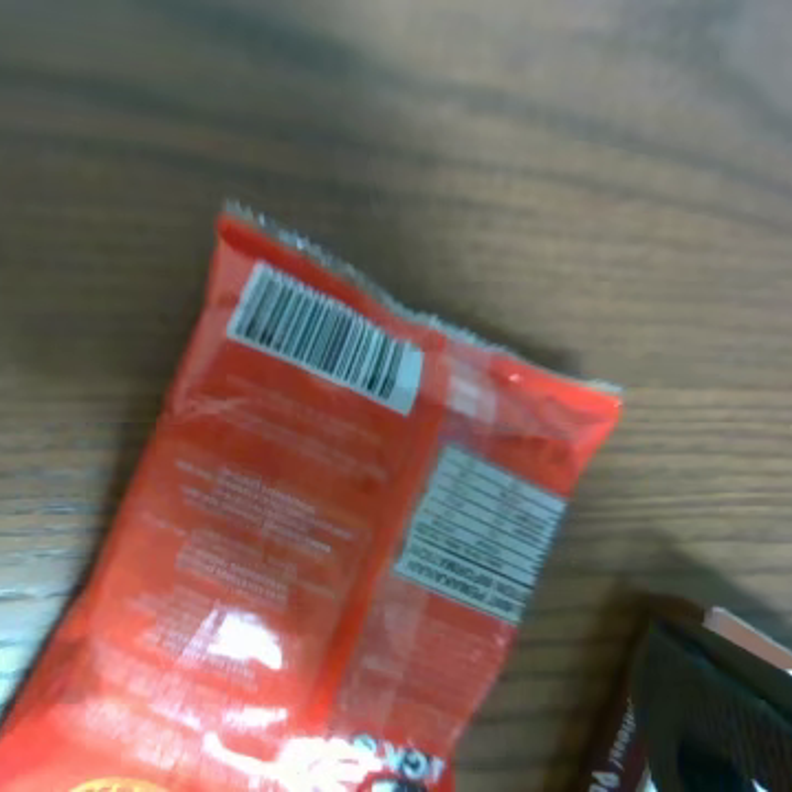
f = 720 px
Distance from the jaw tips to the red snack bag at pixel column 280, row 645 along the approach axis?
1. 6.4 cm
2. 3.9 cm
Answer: 2. 3.9 cm
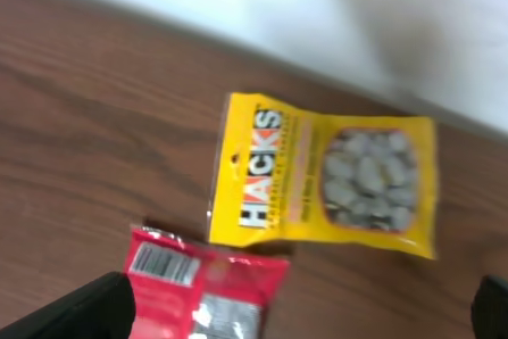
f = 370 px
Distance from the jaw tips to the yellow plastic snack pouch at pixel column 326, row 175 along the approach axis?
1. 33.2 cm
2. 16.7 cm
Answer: 2. 16.7 cm
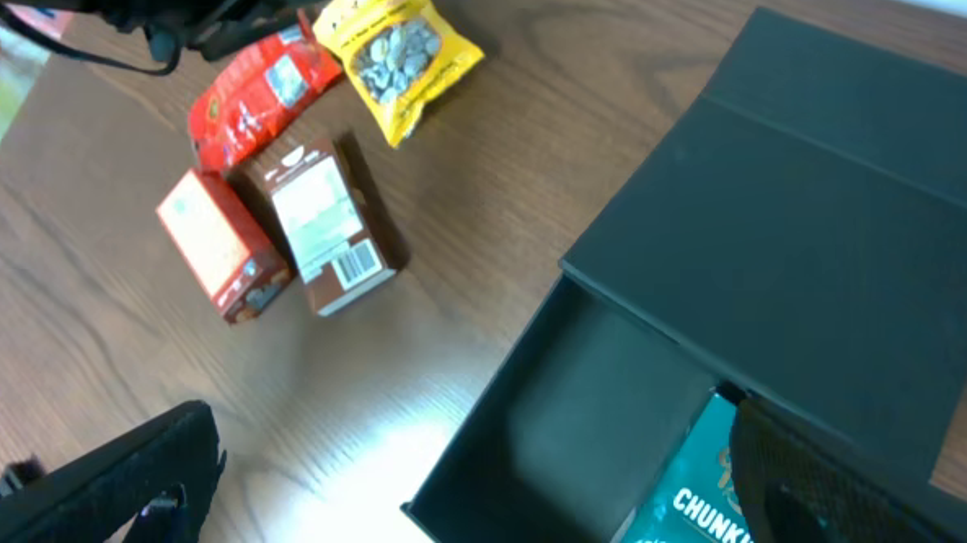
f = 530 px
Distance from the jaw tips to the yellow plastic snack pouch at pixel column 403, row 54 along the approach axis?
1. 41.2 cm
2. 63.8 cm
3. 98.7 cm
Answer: 1. 41.2 cm
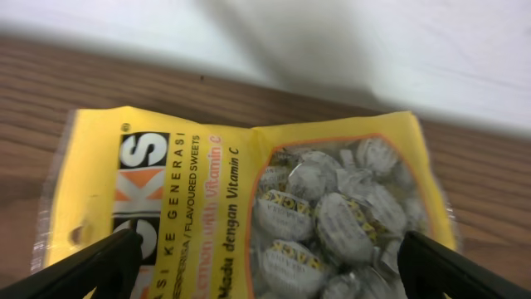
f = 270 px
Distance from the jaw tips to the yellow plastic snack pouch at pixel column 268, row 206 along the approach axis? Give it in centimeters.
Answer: 1.6 cm.
